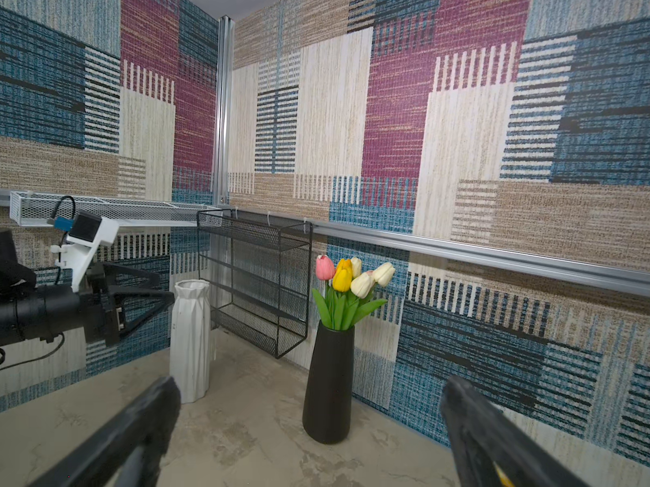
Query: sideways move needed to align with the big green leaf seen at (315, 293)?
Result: right by 15 mm
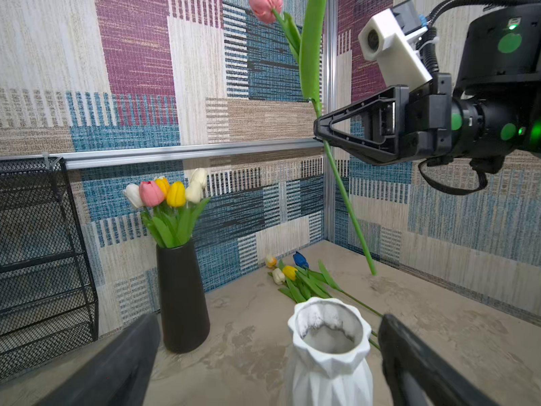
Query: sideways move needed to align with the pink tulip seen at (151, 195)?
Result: left by 194 mm
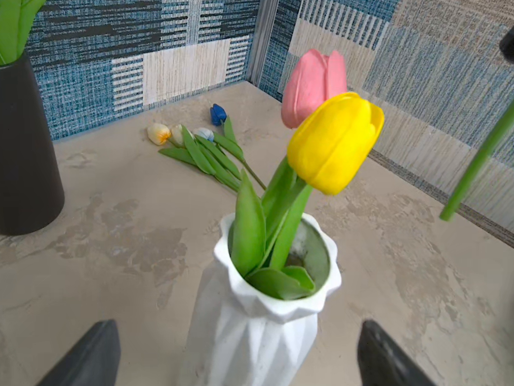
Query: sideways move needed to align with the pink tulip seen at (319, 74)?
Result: right by 48 mm
